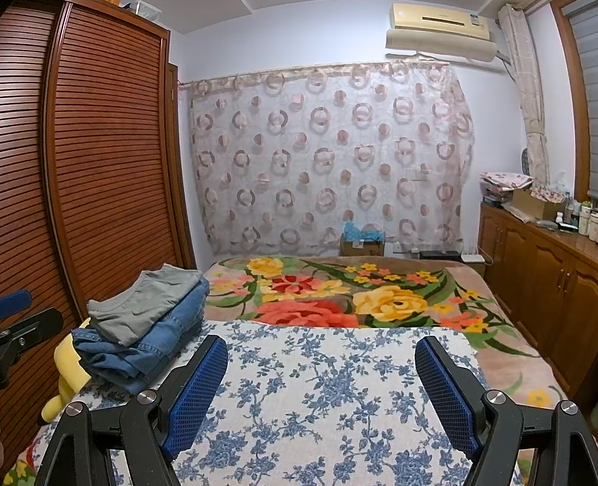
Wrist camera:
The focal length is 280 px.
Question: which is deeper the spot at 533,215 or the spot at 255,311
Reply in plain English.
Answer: Of the spot at 533,215 and the spot at 255,311, the one farther from the camera is the spot at 533,215.

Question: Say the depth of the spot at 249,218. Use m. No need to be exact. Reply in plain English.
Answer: Along the camera's viewing axis, the spot at 249,218 is 2.4 m out.

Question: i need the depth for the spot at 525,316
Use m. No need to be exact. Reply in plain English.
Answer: The spot at 525,316 appears at a camera distance of 1.2 m.

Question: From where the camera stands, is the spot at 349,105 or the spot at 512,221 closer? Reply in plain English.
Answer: For the spot at 349,105 versus the spot at 512,221, closer to the camera is the spot at 512,221.

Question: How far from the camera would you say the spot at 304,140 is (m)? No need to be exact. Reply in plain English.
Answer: Relative to the camera, the spot at 304,140 sits at a depth of 2.1 m.

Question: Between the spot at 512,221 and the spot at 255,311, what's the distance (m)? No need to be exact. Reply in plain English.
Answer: The actual distance between the spot at 512,221 and the spot at 255,311 is close to 1.6 m.

